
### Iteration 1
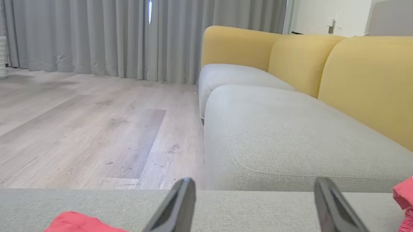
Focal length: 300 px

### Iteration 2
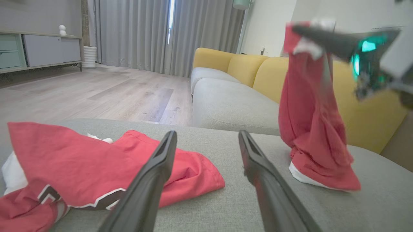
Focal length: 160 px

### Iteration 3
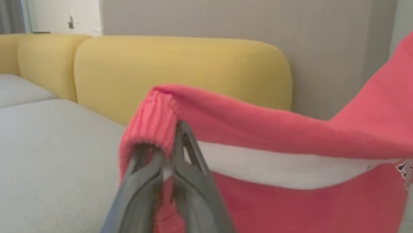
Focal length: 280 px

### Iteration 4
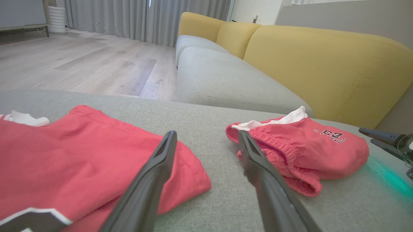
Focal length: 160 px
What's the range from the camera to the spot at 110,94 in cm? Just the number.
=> 105.6
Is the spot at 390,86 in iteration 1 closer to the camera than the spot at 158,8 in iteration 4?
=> yep
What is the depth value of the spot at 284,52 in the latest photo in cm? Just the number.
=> 97.8
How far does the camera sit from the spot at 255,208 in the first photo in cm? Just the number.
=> 37.9
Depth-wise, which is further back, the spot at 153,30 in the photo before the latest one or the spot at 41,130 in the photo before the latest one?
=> spot at 153,30 in the photo before the latest one
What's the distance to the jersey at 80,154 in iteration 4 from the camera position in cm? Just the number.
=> 16.3
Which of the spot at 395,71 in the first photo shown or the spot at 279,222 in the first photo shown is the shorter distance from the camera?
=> spot at 279,222 in the first photo shown
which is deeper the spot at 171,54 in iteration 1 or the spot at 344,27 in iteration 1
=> spot at 171,54 in iteration 1
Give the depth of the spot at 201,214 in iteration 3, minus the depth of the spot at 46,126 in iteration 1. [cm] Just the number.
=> -174.1
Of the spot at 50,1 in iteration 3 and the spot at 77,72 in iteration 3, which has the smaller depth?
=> spot at 77,72 in iteration 3
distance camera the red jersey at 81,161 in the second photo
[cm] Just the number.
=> 18.0
